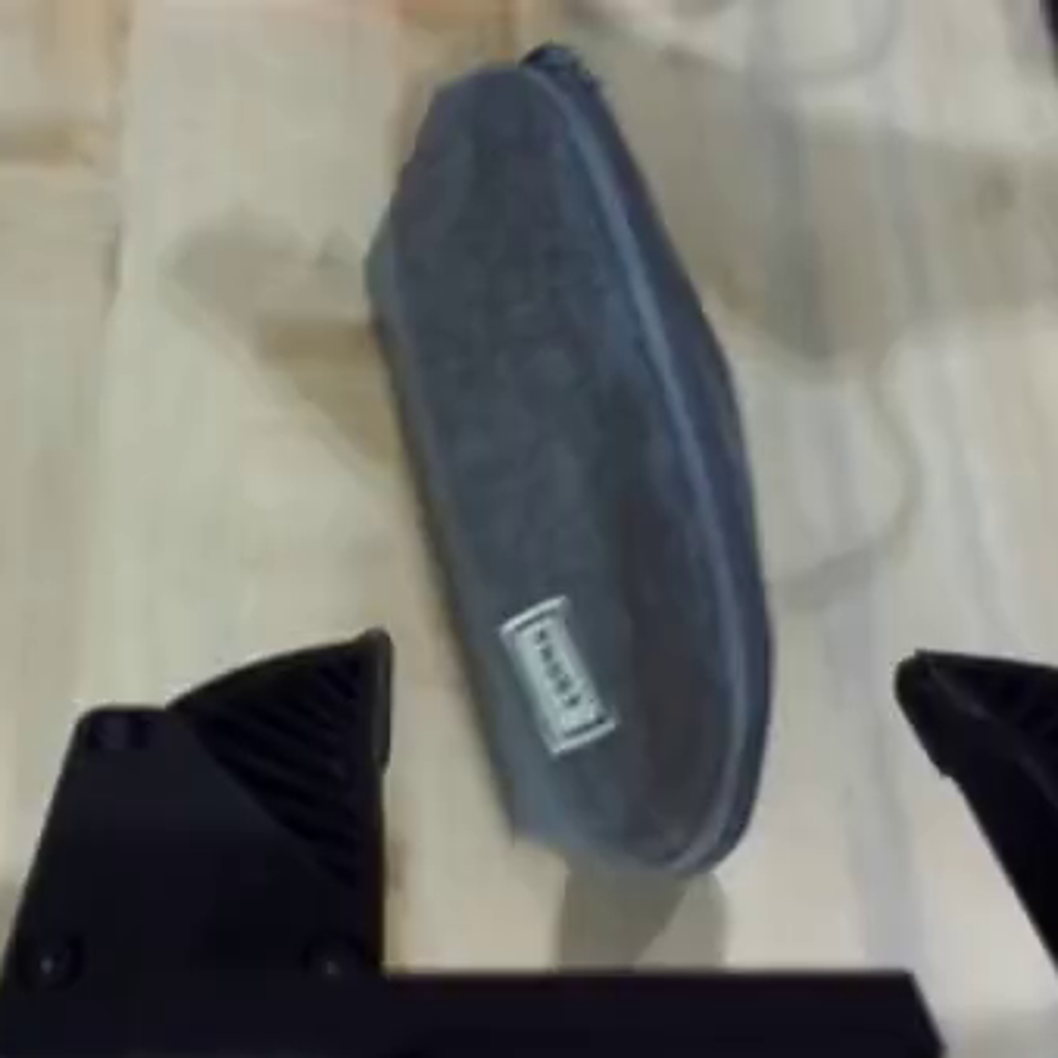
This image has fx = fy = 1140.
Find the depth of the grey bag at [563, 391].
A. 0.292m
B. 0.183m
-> A
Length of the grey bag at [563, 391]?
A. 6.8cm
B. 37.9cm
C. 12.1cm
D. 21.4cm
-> D
